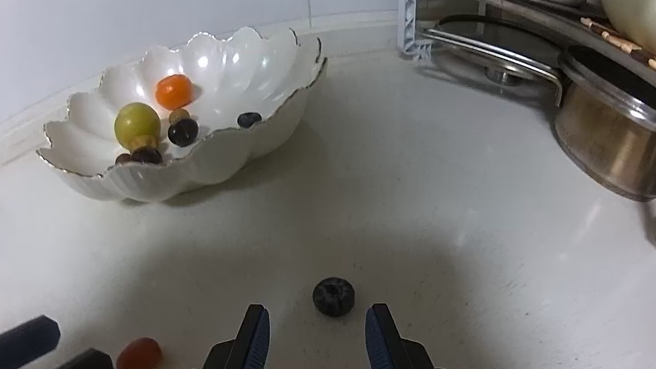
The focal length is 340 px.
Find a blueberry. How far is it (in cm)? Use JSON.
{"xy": [334, 295], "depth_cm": 17.9}
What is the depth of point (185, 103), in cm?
36.4
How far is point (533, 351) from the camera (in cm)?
15.5
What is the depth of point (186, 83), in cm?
35.3
